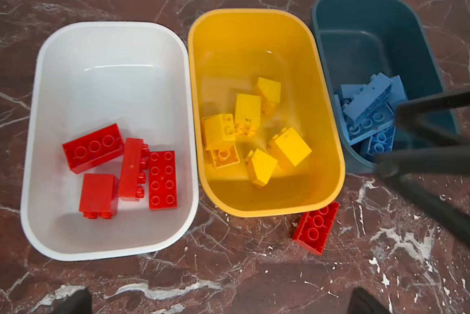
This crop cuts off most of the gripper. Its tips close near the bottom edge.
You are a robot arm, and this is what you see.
(1) How much should the hand move in the plane perpendicular to the gripper's axis to point right at the white tub @ (107, 44), in cm? Count right and down as positive.
Solution: [-13.7, -4.1]
(2) How far are you from the yellow tub @ (249, 31)? Measure from the fingertips. Answer in cm.
Solution: 35.6
(3) How far forward of the tool tip is the white tub @ (107, 44), along the tool axis, in cm?
Solution: 30.6
